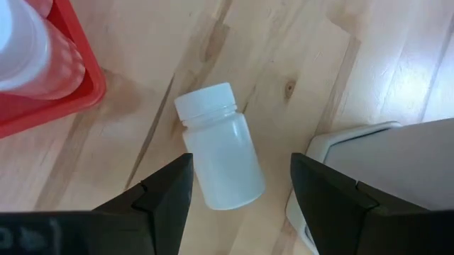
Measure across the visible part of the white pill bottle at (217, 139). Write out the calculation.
Actual size ≈ 7.0 cm
Edges: (201, 88), (240, 206)
Size in the image = √((240 - 201)² + (206 - 88)²) = 124 px
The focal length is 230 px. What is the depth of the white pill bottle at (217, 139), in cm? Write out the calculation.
Depth = focal length · actual size / size in the image = 230 · 7.0 / 124 = 13.0 cm
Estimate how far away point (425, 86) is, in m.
0.218
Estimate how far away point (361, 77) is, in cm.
19.8
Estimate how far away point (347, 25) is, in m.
0.193
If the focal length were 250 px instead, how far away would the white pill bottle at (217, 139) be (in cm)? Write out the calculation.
Depth = focal length · actual size / size in the image = 250 · 7.0 / 124 = 14.1 cm
